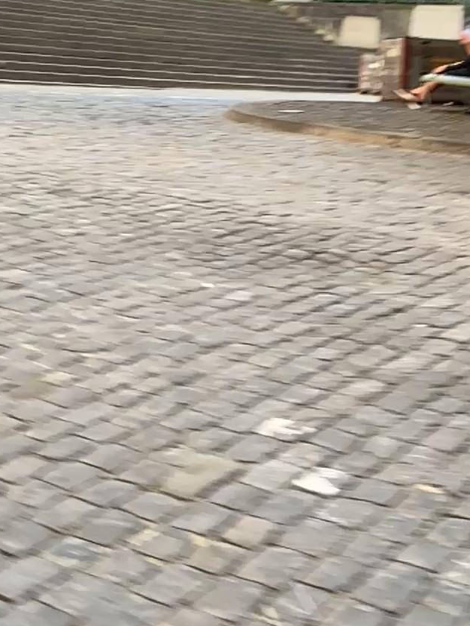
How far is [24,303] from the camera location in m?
4.36

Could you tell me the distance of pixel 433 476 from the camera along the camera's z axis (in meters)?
3.11

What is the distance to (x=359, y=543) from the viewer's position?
107 inches

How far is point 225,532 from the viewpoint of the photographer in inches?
108

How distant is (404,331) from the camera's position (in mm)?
4341

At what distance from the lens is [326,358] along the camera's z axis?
3.98m

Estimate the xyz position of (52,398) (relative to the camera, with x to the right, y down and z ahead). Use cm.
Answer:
(-52, 24, 347)

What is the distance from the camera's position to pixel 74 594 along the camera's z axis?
2.44 meters

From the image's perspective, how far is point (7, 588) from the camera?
244cm

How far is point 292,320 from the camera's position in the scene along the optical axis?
437 cm
